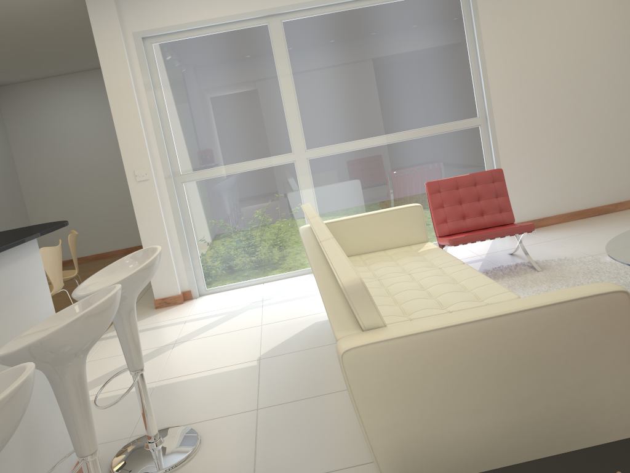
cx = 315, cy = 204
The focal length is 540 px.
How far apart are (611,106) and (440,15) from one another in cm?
205

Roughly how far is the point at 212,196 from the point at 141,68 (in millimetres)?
1423

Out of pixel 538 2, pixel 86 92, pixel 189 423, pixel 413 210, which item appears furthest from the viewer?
pixel 86 92

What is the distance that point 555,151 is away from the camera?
5.75 m

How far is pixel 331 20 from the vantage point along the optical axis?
548 cm

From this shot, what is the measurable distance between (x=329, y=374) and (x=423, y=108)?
130 inches

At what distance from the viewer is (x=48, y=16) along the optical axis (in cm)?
588

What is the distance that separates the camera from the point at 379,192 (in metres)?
5.71

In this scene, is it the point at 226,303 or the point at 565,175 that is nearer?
the point at 226,303

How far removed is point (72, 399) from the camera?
6.14ft

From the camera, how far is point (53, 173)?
367 inches

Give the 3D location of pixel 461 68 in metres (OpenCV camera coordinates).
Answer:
(1.52, -1.40, 5.64)

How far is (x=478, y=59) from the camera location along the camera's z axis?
221 inches

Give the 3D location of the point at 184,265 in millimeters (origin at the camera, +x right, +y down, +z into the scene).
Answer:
(-1335, 627, 5562)

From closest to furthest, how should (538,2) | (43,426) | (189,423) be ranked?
(43,426) < (189,423) < (538,2)

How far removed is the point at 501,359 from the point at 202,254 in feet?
14.0

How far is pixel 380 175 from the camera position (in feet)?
18.7

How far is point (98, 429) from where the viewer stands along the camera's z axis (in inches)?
122

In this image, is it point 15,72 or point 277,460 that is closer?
point 277,460

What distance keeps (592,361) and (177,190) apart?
4.45 meters

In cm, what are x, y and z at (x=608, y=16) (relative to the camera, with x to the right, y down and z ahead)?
(304, -194, 564)

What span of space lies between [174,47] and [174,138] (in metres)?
0.90
